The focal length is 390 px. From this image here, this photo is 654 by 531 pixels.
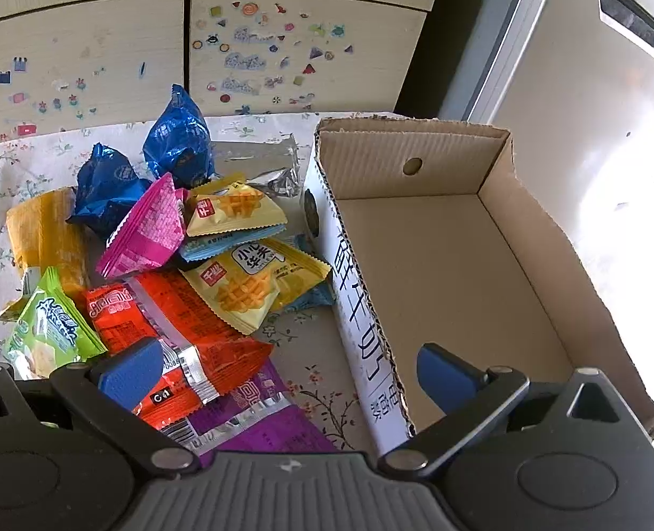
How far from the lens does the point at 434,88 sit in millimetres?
518

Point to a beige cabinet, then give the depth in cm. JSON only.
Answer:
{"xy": [184, 42], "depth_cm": 33.2}

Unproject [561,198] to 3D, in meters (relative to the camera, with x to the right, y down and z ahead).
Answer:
(0.427, -0.115, 0.618)

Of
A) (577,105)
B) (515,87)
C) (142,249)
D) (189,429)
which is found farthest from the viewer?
(577,105)

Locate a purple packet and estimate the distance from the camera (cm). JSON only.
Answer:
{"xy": [260, 420], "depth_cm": 20.0}

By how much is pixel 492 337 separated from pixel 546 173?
380 mm

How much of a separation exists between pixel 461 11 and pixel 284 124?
28.8cm

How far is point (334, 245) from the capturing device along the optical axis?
0.254 m

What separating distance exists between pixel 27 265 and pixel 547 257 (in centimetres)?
39.6

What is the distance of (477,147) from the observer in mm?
333

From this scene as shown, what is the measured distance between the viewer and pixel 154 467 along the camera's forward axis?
0.052 m

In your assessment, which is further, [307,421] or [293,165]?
[293,165]

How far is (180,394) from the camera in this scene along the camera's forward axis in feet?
0.615

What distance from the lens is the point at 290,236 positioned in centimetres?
30.0

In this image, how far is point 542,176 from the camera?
0.540m

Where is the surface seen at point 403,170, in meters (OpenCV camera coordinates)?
(0.066, -0.081, 0.328)

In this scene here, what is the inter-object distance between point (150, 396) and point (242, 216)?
0.129 meters

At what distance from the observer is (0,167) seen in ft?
0.975

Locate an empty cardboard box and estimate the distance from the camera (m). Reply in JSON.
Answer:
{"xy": [452, 271], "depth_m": 0.317}

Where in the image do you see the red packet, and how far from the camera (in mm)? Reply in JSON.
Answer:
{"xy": [190, 329], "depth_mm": 210}

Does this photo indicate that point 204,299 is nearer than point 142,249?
No
